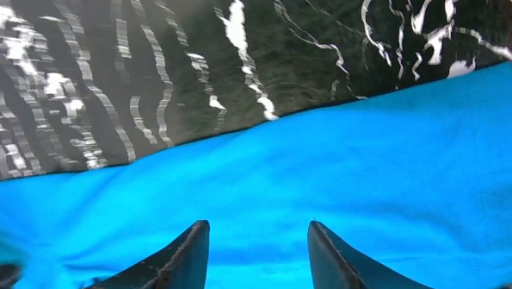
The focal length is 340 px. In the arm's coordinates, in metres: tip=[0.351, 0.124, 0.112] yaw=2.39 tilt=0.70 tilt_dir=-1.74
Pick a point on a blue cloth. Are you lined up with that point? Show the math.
Blue cloth: at (411, 172)
Going straight down, the gripper lands at: (316, 175)
Gap right in the image ≈ 0.058 m
Gap up in the image ≈ 0.009 m
Image right, in the arm's axes = (cos(yaw), sin(yaw)) = (cos(2.39), sin(2.39)) = (-0.731, 0.683)
Image up, in the arm's axes = (-sin(yaw), cos(yaw)) = (-0.683, -0.731)
Move = gap right * image right + gap up * image up = 0.058 * (-0.731, 0.683) + 0.009 * (-0.683, -0.731) = (-0.049, 0.033) m
Target = tip + move = (0.351, 0.124) + (-0.049, 0.033) = (0.302, 0.157) m
Length of the move = sqrt((-0.049)^2 + 0.033^2) = 0.059 m
Lined up (within 0.02 m)? 0.059 >= 0.02, so no
